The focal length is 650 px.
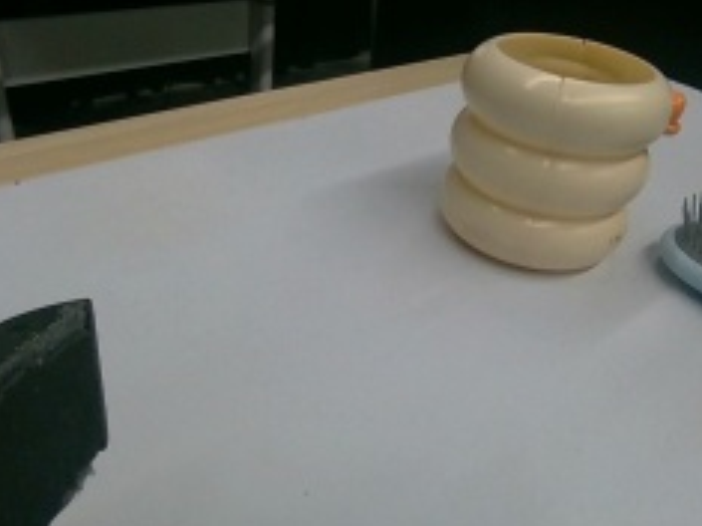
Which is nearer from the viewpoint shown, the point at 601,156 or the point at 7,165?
the point at 601,156

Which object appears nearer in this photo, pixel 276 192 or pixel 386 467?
pixel 386 467

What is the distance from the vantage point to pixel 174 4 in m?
1.710

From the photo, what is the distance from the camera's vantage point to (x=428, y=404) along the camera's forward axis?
25.3 cm

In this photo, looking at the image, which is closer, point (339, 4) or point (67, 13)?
point (67, 13)

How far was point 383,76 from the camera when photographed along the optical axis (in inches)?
24.61

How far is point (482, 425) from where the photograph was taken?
0.811 feet

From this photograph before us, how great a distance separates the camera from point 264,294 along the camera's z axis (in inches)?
11.83

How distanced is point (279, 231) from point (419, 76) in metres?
0.345

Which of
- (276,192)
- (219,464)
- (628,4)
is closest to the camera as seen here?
(219,464)

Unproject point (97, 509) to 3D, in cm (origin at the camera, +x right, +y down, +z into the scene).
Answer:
(-7.9, 7.7, 20.0)

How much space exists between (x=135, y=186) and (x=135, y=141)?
10.2cm

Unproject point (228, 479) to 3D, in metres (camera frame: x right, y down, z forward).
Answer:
(-0.041, 0.072, 0.215)

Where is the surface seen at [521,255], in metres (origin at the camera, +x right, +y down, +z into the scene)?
(0.086, -0.004, 0.327)

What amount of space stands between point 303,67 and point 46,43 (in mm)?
1083

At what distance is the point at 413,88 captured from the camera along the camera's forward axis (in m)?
0.605

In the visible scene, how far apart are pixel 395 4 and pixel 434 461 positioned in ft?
5.207

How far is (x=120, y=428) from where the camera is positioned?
229mm

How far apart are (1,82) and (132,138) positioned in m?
1.229

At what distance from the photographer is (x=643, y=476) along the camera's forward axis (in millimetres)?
234

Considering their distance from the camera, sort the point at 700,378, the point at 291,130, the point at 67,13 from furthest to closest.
1. the point at 67,13
2. the point at 291,130
3. the point at 700,378

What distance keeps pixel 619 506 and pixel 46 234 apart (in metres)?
0.281

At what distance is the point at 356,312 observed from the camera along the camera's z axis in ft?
0.973
